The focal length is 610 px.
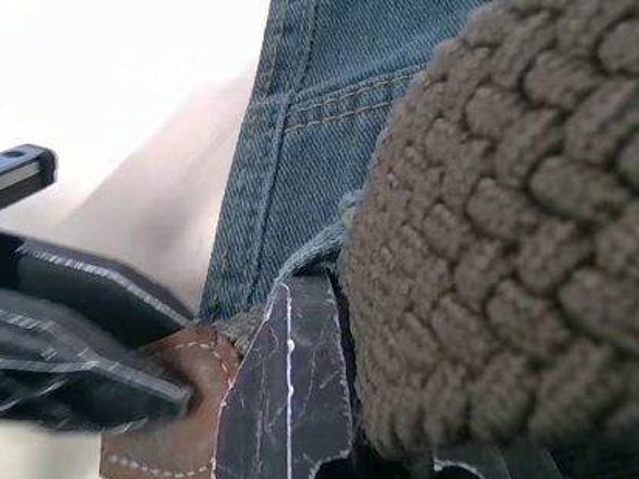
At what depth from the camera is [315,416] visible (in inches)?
2.44

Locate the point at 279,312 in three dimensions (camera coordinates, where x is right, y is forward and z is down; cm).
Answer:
(-0.5, 7.9, 0.9)

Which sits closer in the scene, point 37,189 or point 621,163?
point 621,163

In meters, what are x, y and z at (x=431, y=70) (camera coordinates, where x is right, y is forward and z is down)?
(0.013, 0.068, -0.019)

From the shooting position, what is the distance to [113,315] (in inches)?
5.13

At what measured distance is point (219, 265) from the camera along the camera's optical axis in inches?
6.23

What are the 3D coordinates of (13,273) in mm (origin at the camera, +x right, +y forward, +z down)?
(-69, 134, 8)

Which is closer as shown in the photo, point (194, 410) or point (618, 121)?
point (618, 121)

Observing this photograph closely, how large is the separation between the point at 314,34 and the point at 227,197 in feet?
0.185

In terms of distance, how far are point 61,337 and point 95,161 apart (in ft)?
0.420

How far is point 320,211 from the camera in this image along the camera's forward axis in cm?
14.8

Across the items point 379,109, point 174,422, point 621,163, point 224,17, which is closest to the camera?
point 621,163

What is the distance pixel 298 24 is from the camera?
0.606ft

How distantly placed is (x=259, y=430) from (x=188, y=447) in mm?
60

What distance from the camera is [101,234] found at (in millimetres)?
200

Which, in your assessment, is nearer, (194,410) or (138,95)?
(194,410)

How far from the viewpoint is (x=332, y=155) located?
15.4 centimetres

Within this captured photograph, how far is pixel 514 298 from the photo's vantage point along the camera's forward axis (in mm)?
54

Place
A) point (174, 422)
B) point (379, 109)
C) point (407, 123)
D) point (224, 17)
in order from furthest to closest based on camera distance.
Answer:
point (224, 17) → point (379, 109) → point (174, 422) → point (407, 123)

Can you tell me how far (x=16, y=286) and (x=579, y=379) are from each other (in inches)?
4.84

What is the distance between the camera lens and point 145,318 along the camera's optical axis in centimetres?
12.9

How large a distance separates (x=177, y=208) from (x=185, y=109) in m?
0.044

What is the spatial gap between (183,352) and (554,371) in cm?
8.3
